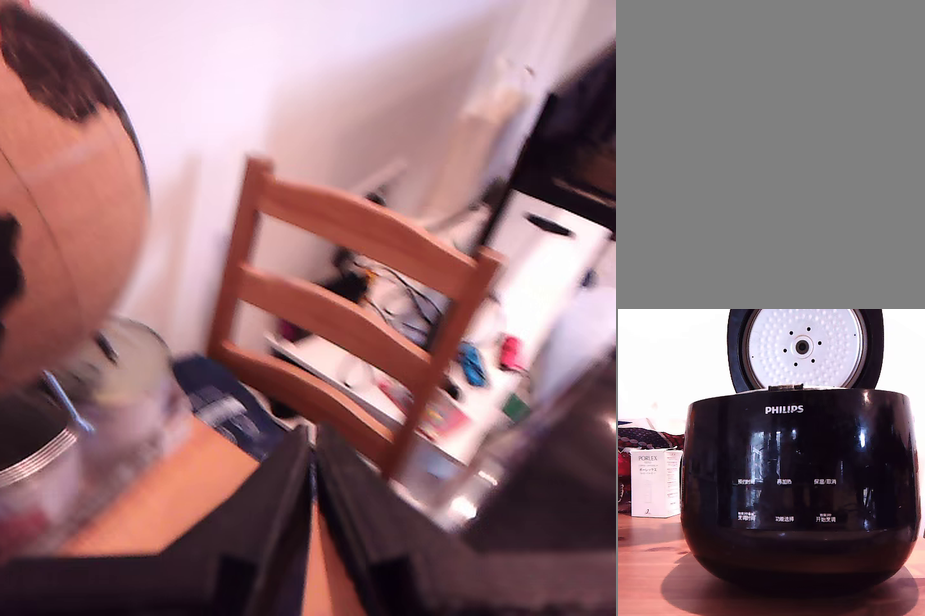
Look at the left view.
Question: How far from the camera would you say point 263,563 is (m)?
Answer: Point 263,563 appears at a camera distance of 0.077 meters.

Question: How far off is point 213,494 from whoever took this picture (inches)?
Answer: The depth of point 213,494 is 21.2 inches.

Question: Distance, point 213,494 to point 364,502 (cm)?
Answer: As the crow flies, point 213,494 to point 364,502 is 47.6 centimeters.

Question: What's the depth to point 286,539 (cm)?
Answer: The camera is separated from point 286,539 by 9.4 centimeters.

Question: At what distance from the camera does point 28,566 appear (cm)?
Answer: The camera is separated from point 28,566 by 5.7 centimeters.

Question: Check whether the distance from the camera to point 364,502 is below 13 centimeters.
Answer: Yes.

